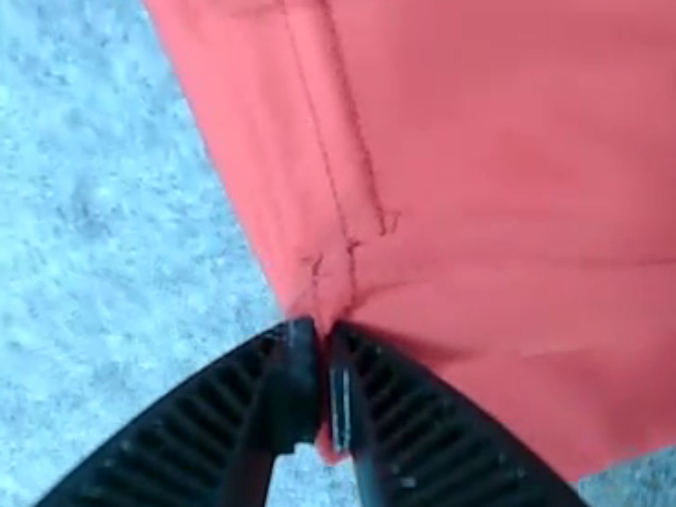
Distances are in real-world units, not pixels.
**The point at (552, 291) from the point at (81, 357), distance? Answer in a sentence.**
It's about 9.3 cm.

**The point at (410, 122) from the point at (493, 67), distance? Answer in a sentence.**
It's about 1.7 cm.

**The point at (353, 212) from the point at (228, 265), distance? Answer in a sentence.**
It's about 2.9 cm.

**Which is closest to the camera between the point at (81, 357) and the point at (493, 67)? Answer in a sentence.**
I'd say the point at (493, 67).

